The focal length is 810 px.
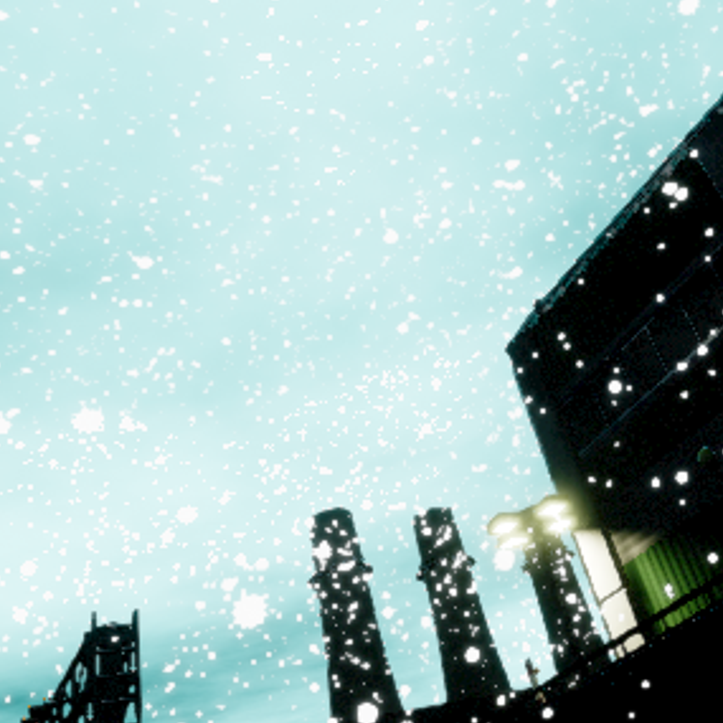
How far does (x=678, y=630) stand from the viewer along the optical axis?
35.1 ft

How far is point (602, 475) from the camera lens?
64.1ft

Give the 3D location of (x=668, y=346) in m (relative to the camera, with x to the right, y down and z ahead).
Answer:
(7.17, -0.35, 18.05)

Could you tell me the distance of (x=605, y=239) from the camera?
19.8 meters

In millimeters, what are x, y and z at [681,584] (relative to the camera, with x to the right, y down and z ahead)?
(6983, 4834, 17138)

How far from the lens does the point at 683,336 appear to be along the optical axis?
1766 cm

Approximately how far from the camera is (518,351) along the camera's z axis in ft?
74.3

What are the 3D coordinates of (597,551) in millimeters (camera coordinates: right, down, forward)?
(5743, 4557, 19230)

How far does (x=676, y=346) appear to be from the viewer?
58.6 feet

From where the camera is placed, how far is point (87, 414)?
190 inches

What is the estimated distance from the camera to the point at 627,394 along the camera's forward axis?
19.1 meters

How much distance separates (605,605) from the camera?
1889 centimetres

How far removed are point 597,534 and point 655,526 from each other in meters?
1.73
